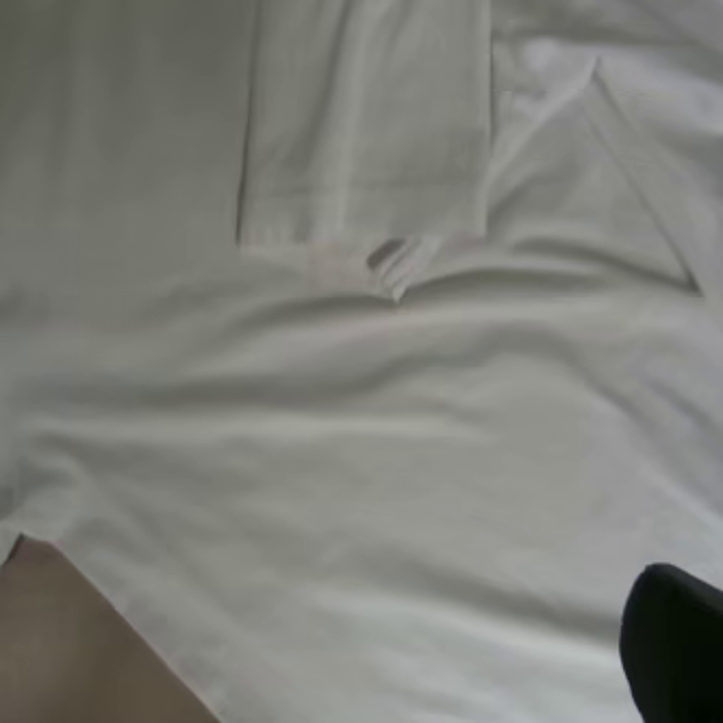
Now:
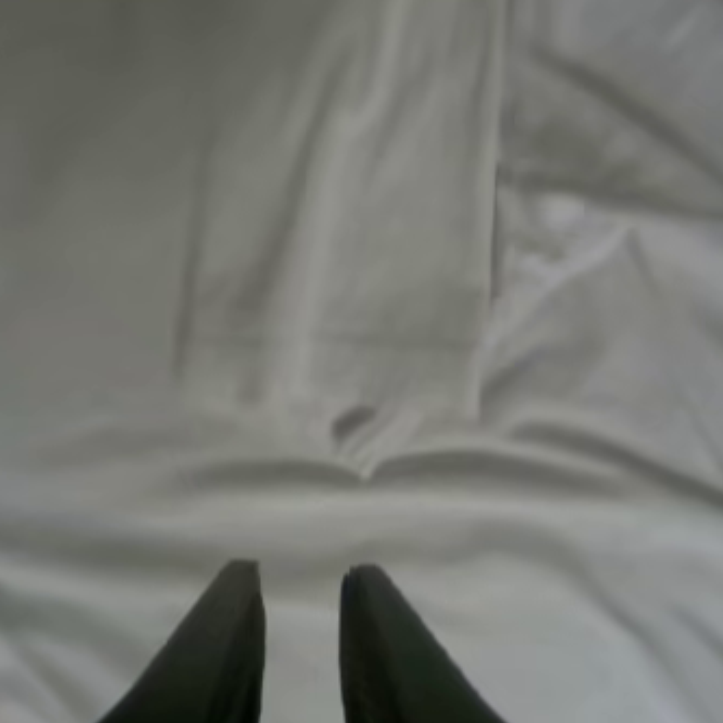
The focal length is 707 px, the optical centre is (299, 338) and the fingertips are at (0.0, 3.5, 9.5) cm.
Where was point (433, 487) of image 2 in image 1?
[451, 302]
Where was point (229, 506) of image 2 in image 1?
[281, 341]
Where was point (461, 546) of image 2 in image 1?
[476, 349]
